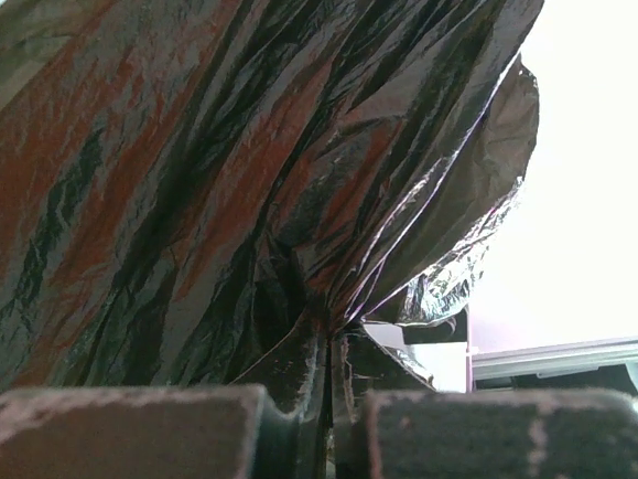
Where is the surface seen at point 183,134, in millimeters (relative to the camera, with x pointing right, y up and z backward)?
(-40, 31, -141)

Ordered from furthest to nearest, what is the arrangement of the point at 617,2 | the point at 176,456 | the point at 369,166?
the point at 617,2, the point at 369,166, the point at 176,456

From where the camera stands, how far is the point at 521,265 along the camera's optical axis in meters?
0.747

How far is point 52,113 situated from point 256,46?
0.220 ft

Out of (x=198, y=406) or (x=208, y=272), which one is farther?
(x=208, y=272)

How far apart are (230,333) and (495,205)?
80 mm

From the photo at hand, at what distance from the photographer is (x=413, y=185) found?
12.0cm

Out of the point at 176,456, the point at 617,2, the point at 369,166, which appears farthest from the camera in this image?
the point at 617,2

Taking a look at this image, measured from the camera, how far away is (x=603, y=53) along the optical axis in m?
0.611

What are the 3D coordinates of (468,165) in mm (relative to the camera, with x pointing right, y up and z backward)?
(41, 20, -127)

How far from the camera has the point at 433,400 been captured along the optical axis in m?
0.033

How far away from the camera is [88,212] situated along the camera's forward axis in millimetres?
145

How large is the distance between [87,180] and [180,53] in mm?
47

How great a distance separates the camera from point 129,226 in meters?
0.142

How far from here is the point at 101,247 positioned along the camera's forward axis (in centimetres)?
14.3

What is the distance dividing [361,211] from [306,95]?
0.120ft

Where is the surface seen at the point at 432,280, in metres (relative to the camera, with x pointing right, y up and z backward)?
(0.031, -0.011, -0.127)

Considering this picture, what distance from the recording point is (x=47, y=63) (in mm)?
151

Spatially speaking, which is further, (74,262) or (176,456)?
(74,262)

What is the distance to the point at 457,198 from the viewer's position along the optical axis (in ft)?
0.413

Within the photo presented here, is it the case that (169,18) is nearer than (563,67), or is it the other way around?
(169,18)

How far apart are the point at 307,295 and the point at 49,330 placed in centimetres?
8.1

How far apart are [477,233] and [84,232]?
0.378 ft
